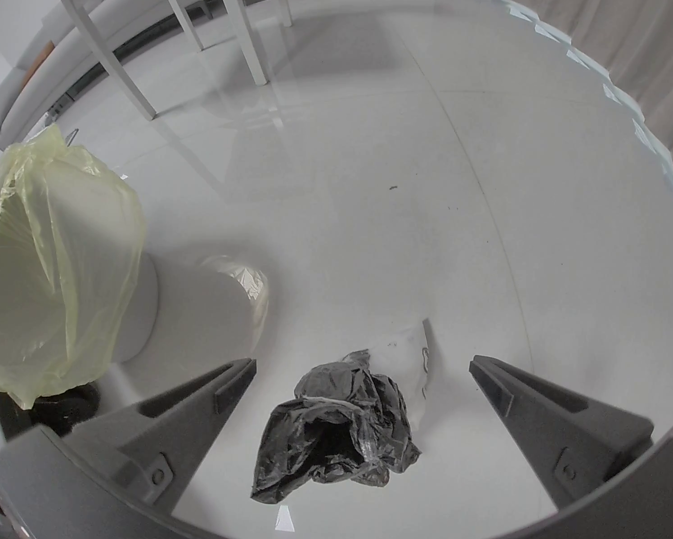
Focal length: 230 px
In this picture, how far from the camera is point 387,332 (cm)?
about 24.7cm
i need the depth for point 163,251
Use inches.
about 12.7in
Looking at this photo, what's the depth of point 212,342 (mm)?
about 274mm
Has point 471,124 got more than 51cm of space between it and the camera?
no
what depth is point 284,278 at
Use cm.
about 28.0cm
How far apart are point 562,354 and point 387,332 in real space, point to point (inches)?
about 8.9in
